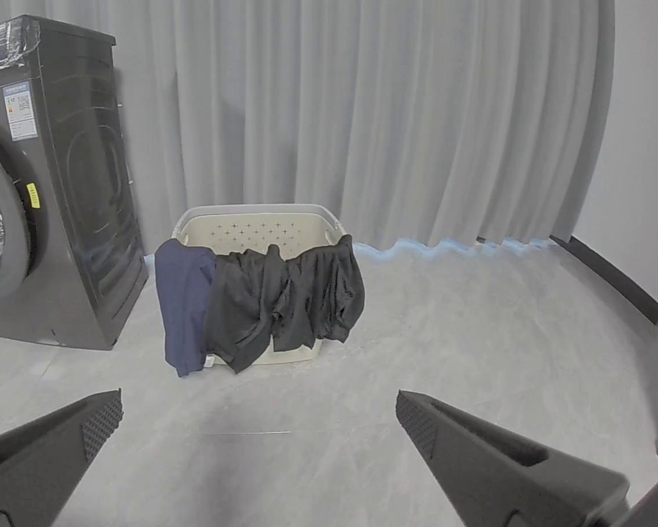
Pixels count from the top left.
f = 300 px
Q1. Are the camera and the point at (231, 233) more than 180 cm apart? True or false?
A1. False.

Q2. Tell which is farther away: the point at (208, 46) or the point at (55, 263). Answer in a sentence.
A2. Measured from the camera, the farther of the point at (208, 46) and the point at (55, 263) is the point at (208, 46).

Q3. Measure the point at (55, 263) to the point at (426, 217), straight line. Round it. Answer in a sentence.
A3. The segment joining the point at (55, 263) and the point at (426, 217) has a length of 136 cm.

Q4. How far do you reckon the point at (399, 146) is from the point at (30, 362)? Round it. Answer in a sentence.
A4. The point at (399, 146) and the point at (30, 362) are 144 cm apart.

